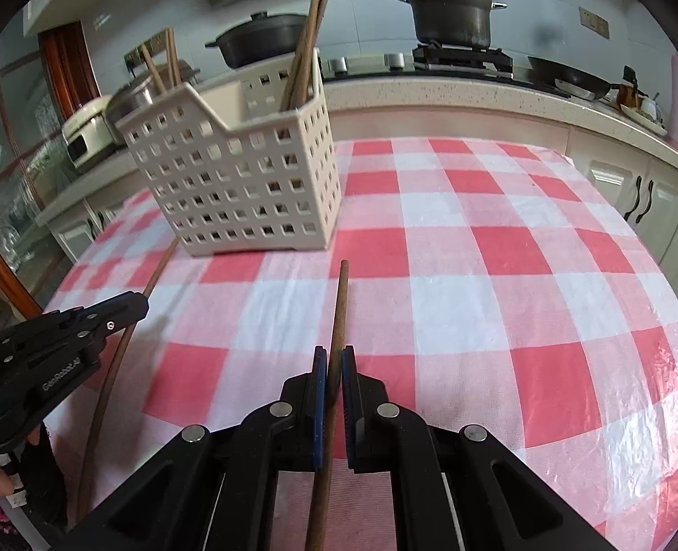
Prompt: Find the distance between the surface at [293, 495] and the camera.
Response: 10 centimetres

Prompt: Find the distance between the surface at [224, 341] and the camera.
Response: 17 centimetres

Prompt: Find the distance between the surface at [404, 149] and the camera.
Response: 35 centimetres

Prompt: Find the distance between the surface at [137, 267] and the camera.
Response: 26 centimetres

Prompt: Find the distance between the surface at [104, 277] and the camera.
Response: 26 centimetres

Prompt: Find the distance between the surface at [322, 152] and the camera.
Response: 19 centimetres

